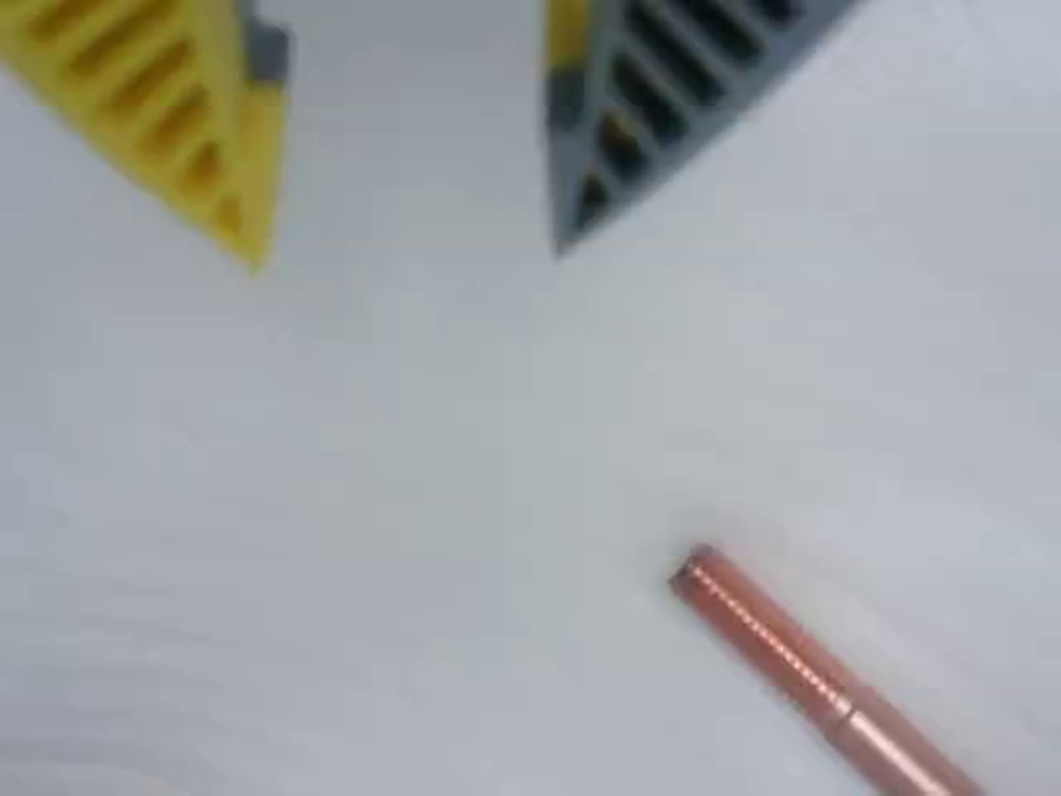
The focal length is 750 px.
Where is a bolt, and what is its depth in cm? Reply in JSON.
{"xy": [813, 672], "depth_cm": 18.7}
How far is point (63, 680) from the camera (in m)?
0.19
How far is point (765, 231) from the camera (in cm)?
19.2
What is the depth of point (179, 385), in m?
0.20
